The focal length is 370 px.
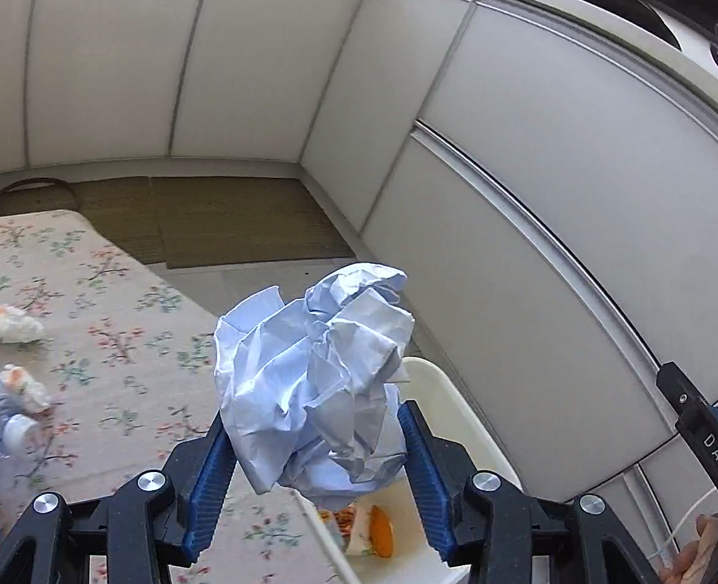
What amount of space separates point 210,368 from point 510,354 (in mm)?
481

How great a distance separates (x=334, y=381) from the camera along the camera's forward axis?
92 millimetres

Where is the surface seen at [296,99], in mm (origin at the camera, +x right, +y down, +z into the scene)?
(-162, -537, 929)

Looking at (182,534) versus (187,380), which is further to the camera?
(187,380)

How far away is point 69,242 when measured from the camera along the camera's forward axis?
327 millimetres

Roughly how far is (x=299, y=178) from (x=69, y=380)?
1029 millimetres

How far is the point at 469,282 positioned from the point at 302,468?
60.0 cm

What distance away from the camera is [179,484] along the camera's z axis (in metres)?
0.07

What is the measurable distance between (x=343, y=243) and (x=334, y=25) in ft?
2.01

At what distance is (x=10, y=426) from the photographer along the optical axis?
0.15m

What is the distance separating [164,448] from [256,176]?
0.98 metres

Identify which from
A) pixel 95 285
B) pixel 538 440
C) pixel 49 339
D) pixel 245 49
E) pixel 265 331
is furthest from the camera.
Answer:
pixel 245 49

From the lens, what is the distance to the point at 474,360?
0.65 m

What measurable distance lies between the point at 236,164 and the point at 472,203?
703 millimetres

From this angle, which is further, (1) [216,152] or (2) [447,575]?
(1) [216,152]

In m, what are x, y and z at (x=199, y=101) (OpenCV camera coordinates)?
(-0.388, -0.490, 0.795)

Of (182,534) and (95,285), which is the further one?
(95,285)

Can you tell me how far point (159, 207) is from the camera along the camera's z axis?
2.720ft

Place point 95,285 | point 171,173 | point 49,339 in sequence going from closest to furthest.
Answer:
point 49,339 < point 95,285 < point 171,173

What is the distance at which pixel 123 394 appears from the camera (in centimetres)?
25.1

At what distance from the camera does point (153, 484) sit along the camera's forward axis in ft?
0.21

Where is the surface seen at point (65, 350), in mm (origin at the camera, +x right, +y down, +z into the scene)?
(-257, 47, 250)

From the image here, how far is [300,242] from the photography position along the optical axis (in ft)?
3.09
